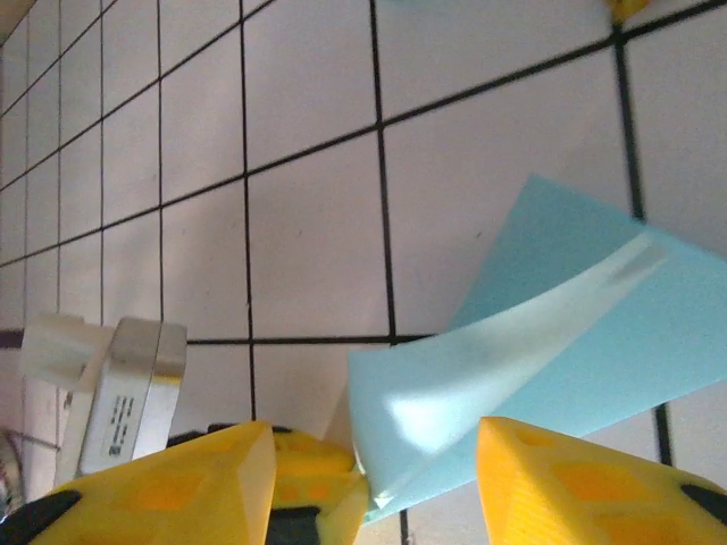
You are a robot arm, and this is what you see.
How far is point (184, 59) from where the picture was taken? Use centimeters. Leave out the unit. 32.1
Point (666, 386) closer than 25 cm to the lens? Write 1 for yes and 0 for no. 1
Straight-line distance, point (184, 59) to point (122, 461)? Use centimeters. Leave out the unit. 28.5
